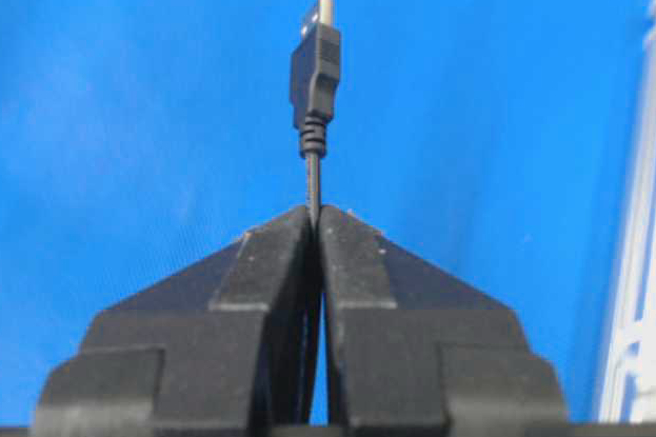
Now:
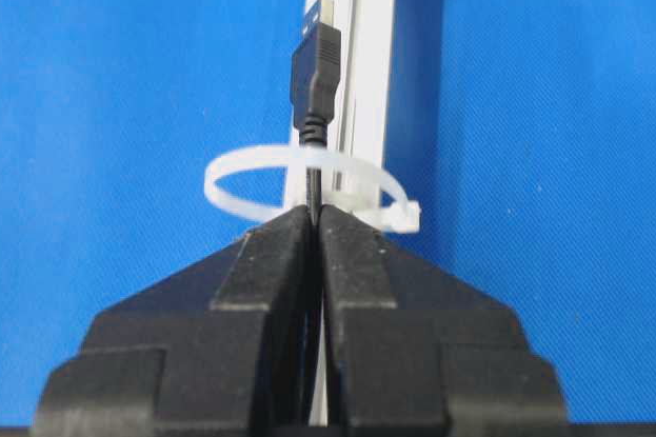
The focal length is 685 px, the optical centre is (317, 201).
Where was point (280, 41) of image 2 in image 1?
[605, 166]
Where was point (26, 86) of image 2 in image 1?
[356, 163]
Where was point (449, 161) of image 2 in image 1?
out of view
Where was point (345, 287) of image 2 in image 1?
on the gripper
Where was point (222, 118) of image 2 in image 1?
[545, 232]
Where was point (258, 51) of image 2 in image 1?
[583, 171]
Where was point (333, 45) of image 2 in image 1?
moved
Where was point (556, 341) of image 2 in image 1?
out of view
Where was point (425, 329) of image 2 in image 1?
on the gripper
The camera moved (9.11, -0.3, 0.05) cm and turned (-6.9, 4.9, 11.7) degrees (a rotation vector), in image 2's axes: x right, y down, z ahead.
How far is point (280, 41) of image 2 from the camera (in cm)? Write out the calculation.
In image 1: (605, 166)
Lens distortion: small
Without the rotation = (605, 166) rotated by (6.9, -4.9, -11.7) degrees = (522, 34)
Parallax in x = 522 − 280 = 242 px
Pixels from centre = 522 − 317 = 205 px
Depth = (focal length × move right − pixels from centre × move ahead) / parallax = (685 × 9.11 − 205 × 0.05) / 242 = (6240.35 − 10.25) / 242 = 6230.1 / 242 = 25.7 cm
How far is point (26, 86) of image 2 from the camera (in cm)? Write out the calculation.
In image 1: (356, 163)
Lens distortion: small
Without the rotation = (356, 163) rotated by (6.9, -4.9, -11.7) degrees = (281, 79)
Parallax in x = 281 − 26 = 255 px
Pixels from centre = 281 − 317 = -36 px
Depth = (focal length × move right − pixels from centre × move ahead) / parallax = (685 × 9.11 − (-36) × 0.05) / 255 = (6240.35 − (-1.8)) / 255 = 6242.15 / 255 = 24.5 cm
